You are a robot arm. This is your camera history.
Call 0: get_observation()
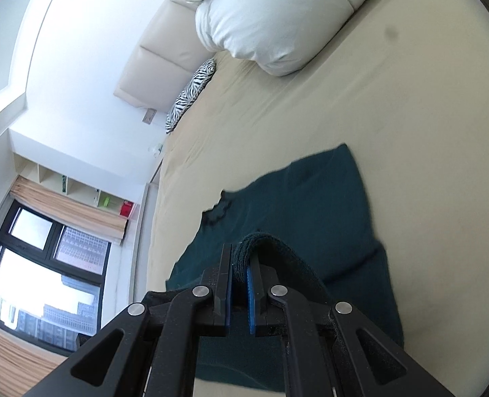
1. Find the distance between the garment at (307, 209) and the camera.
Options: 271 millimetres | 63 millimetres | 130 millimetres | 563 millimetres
271 millimetres
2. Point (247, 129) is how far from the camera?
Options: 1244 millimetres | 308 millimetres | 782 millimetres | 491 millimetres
491 millimetres
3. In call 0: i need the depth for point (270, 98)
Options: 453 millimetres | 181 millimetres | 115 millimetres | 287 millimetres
453 millimetres
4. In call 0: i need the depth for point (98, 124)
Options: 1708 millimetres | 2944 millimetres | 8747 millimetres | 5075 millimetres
1708 millimetres
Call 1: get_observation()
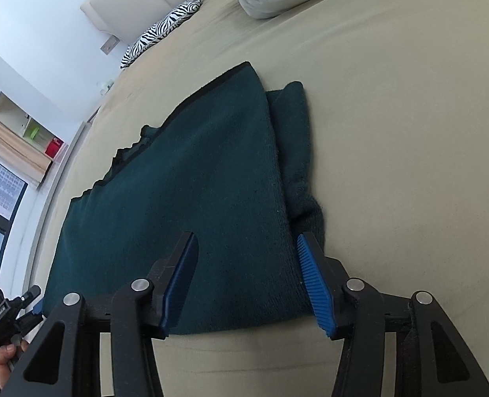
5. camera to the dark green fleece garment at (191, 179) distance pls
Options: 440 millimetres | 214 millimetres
214 millimetres
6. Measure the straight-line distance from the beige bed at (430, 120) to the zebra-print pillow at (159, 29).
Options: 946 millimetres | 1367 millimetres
1367 millimetres
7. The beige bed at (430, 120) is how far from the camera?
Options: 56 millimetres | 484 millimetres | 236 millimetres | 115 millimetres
115 millimetres
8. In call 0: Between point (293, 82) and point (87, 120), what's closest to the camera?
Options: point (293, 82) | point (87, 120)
point (293, 82)
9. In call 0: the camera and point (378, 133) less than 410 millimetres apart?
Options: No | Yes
Yes
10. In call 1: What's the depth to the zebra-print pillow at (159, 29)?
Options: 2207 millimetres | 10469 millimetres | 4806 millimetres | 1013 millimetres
1013 millimetres
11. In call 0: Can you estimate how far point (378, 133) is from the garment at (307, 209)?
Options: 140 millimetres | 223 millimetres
140 millimetres
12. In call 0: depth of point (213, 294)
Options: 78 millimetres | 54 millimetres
78 millimetres
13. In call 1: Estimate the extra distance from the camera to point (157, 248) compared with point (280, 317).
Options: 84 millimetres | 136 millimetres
84 millimetres
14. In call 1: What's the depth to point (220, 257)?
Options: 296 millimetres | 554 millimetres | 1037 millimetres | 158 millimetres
158 millimetres
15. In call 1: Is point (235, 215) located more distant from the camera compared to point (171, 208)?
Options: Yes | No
No
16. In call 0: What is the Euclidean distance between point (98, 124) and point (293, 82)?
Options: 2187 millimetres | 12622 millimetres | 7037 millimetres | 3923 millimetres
2187 millimetres
